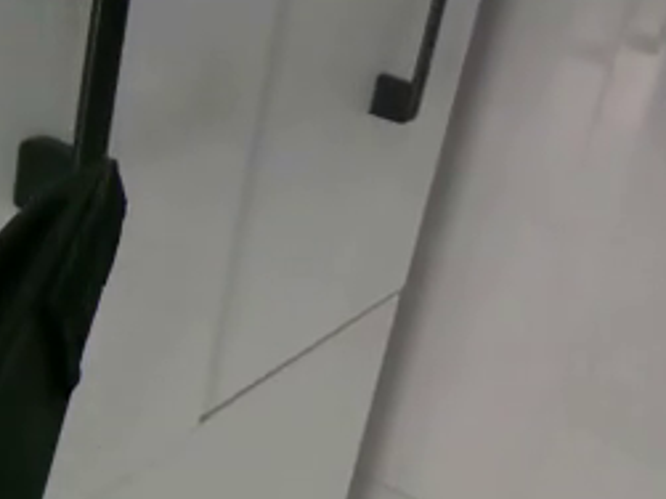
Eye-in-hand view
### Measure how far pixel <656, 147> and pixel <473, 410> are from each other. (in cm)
About 24.5 centimetres.

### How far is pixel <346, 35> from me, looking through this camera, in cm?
About 34.4 centimetres.

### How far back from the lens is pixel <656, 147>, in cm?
About 55.8 centimetres.

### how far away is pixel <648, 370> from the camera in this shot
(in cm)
About 59.3 centimetres.

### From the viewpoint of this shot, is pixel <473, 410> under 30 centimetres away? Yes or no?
No.

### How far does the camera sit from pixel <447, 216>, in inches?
About 19.8 inches.

